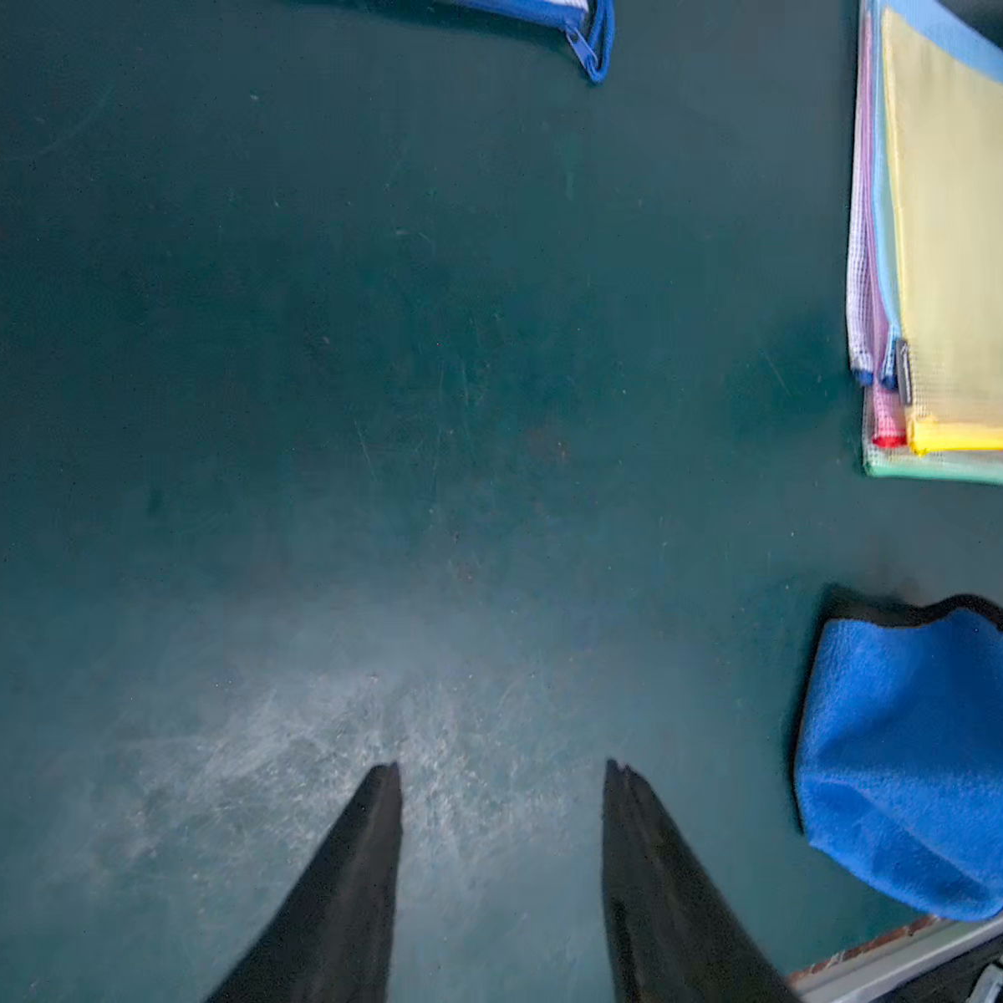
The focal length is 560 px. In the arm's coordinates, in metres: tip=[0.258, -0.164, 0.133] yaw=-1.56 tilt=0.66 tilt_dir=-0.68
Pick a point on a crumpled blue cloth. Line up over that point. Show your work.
Crumpled blue cloth: pixel (947, 763)
Going straight down, the gripper lands at: (364, 646)
Gap right in the picture ≈ 0.261 m
Gap up in the picture ≈ -0.068 m
Picture right, in the arm's axes = (cos(yaw), sin(yaw)) = (cos(-1.56), sin(-1.56)) = (0.011, -1.000)
Picture up, in the arm's axes = (-sin(yaw), cos(yaw)) = (1.000, 0.011)
Move = gap right * picture right + gap up * picture up = 0.261 * (0.011, -1.000) + (-0.068) * (1.000, 0.011) = (-0.065, -0.262) m
Target = tip + move = (0.258, -0.164) + (-0.065, -0.262) = (0.193, -0.426) m
Length of the move = sqrt((-0.065)^2 + (-0.262)^2) = 0.270 m
Lined up before moving (within 0.02 m)? 0.270 >= 0.02, so no
